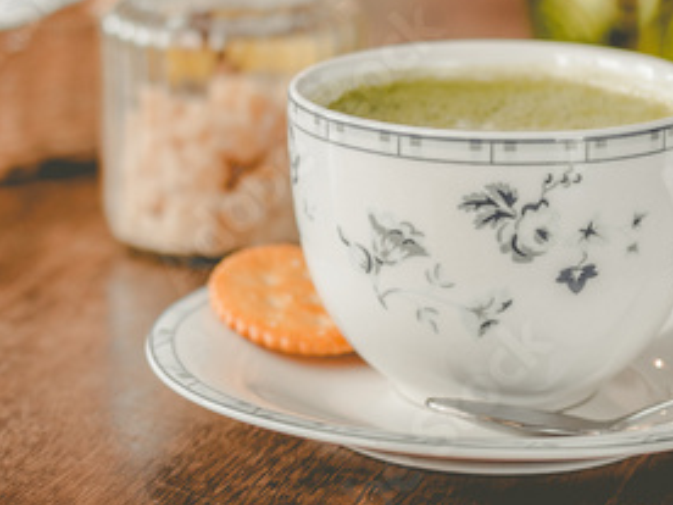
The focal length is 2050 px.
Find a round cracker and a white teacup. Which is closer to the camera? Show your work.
Round cracker: pixel (274, 301), depth ≈ 47.5 cm
White teacup: pixel (518, 225), depth ≈ 41.2 cm
Compare the depths: 41.2 < 47.5
Closer to the camera: white teacup
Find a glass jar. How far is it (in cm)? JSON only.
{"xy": [215, 42], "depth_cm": 54.7}
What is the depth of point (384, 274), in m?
0.424
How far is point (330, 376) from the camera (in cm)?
45.4
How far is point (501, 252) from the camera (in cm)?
41.4
